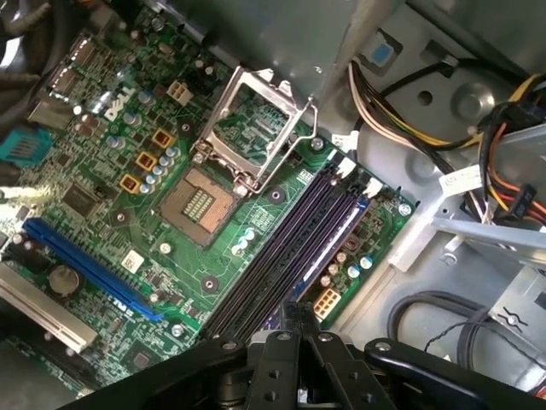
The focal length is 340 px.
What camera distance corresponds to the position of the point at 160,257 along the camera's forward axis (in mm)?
229

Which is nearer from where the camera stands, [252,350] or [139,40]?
[252,350]

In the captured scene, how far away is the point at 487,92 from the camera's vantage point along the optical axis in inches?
8.98

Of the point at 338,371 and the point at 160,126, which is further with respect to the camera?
the point at 160,126

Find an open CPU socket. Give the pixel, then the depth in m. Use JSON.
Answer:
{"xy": [248, 128], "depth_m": 0.224}

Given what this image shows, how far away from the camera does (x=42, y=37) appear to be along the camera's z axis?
16.0 cm

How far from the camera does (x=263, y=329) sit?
221mm

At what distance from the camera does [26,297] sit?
21.7cm

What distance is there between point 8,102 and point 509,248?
271 millimetres

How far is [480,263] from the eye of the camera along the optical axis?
0.236 meters

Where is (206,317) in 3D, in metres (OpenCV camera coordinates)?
(-0.045, 0.074, 0.230)

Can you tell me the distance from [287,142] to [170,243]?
103mm

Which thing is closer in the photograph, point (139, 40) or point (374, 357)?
point (374, 357)

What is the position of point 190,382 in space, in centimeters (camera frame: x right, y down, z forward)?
(-2.2, 4.7, 9.0)

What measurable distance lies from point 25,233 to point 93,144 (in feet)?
0.244

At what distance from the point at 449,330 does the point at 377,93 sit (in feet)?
0.561

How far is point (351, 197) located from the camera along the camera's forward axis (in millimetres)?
218

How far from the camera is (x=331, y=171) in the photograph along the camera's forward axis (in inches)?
8.24
